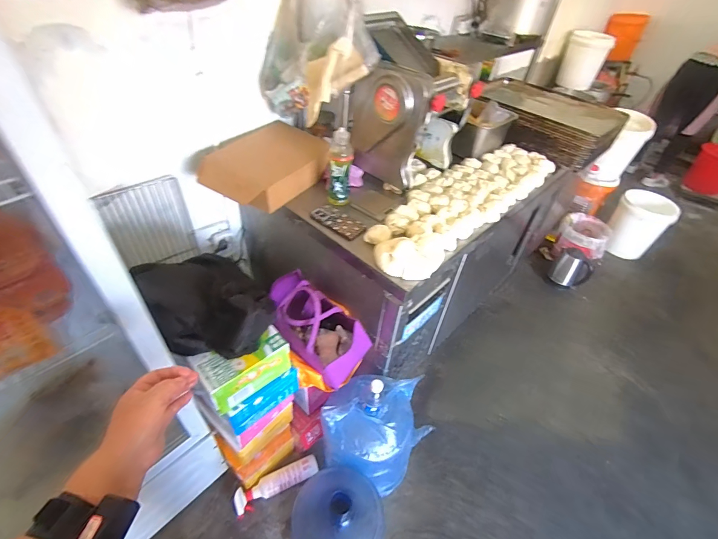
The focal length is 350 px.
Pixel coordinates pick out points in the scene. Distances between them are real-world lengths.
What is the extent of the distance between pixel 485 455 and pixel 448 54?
5.460 ft

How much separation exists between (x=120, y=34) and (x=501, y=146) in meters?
1.34

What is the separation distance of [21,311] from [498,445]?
157.3 centimetres

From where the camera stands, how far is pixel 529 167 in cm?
136.3

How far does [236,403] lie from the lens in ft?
2.81

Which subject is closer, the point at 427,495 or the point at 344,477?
the point at 344,477

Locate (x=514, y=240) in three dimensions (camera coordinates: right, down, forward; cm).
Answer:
(68.5, -13.0, 156.9)

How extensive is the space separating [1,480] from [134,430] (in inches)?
36.39

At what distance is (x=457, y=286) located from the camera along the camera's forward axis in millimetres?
1248

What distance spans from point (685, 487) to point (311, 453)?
144.8 centimetres

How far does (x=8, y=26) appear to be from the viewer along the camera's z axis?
0.69 m

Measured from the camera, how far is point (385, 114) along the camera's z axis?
3.483 feet

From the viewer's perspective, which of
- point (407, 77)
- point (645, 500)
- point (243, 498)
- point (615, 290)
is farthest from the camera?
point (615, 290)

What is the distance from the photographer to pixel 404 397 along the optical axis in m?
1.15

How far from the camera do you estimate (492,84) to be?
1.84 meters

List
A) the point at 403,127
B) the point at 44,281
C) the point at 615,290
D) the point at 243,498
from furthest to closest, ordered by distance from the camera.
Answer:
1. the point at 615,290
2. the point at 243,498
3. the point at 403,127
4. the point at 44,281

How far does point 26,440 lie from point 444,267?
1219 millimetres

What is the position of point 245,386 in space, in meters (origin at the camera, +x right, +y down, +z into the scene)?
(-0.270, 0.277, 0.841)

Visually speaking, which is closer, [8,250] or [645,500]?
[8,250]

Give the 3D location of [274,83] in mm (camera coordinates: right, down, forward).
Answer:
(-276, -607, 1155)

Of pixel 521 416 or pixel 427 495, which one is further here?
pixel 521 416

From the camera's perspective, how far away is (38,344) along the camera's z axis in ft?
2.03

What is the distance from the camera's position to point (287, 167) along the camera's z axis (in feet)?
3.76
